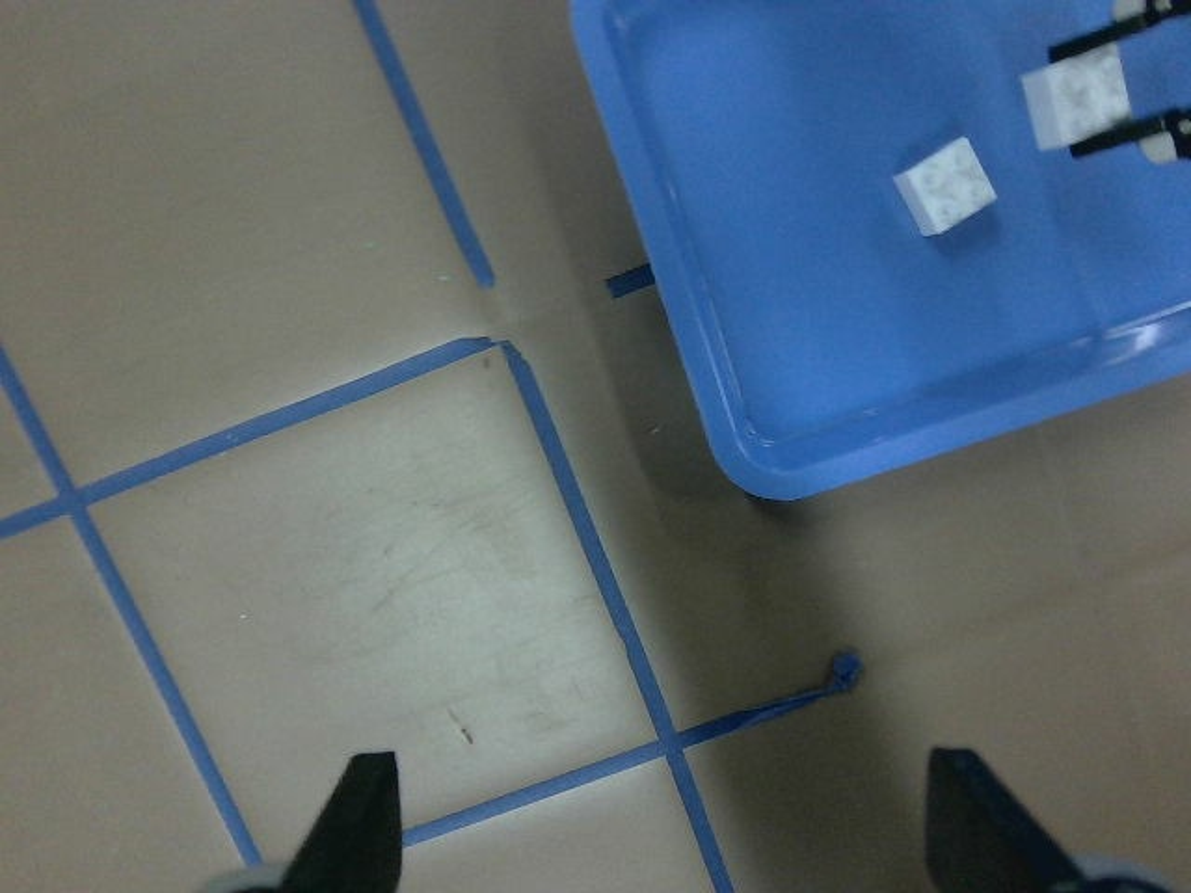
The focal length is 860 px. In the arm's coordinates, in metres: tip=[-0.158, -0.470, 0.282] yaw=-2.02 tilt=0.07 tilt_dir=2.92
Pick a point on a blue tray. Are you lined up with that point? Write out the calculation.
Blue tray: pixel (853, 348)
Going straight down, the gripper lands at: (616, 465)
Offset right in the picture ~ 0.121 m
Offset up in the picture ~ 0.060 m
Picture right, in the arm's axes = (cos(yaw), sin(yaw)) = (cos(-2.02), sin(-2.02)) = (-0.434, -0.901)
Picture up, in the arm's axes = (-sin(yaw), cos(yaw)) = (0.901, -0.434)
Move = offset right * picture right + offset up * picture up = 0.121 * (-0.434, -0.901) + 0.060 * (0.901, -0.434) = (0.002, -0.135) m
Goal = tip + move = (-0.158, -0.470) + (0.002, -0.135) = (-0.156, -0.605) m
Length of the move = sqrt(0.002**2 + (-0.135)**2) = 0.135 m
Lined up (within 0.02 m)? 0.135 >= 0.02, so no
